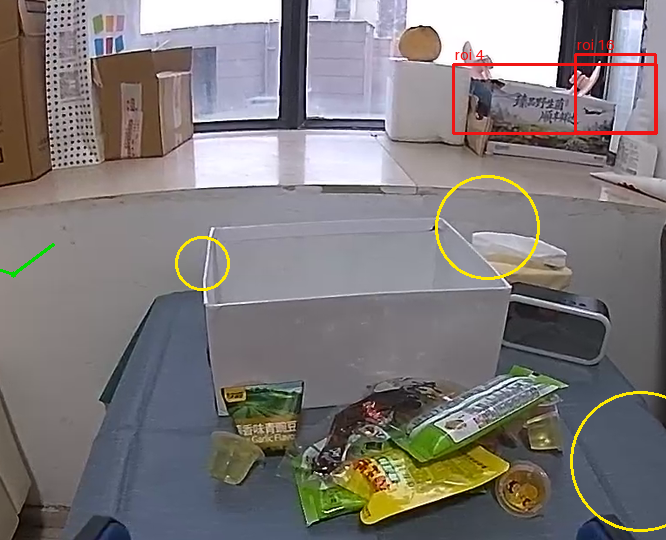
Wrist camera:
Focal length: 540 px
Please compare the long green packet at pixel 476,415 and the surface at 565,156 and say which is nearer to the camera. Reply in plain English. That's the long green packet at pixel 476,415.
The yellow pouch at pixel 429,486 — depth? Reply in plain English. The camera is 368 mm from the yellow pouch at pixel 429,486.
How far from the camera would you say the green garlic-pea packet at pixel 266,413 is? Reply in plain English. It's about 439 mm away.
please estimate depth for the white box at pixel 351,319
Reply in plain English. Estimated at 471 mm.
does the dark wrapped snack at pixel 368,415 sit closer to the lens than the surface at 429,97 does yes
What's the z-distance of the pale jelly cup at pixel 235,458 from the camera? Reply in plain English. The camera is 407 mm from the pale jelly cup at pixel 235,458.
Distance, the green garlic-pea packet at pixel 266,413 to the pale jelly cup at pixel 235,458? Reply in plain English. Somewhere around 49 mm.
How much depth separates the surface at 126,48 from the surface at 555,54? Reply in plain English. Around 185 mm, I think.
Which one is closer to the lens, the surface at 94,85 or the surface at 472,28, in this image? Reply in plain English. It looks like the surface at 94,85 is nearer.
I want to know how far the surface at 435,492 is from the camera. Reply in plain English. The depth is 362 mm.
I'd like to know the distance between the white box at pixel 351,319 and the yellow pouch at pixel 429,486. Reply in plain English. ~164 mm
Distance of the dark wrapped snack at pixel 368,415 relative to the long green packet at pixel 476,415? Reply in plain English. 93 mm or so.
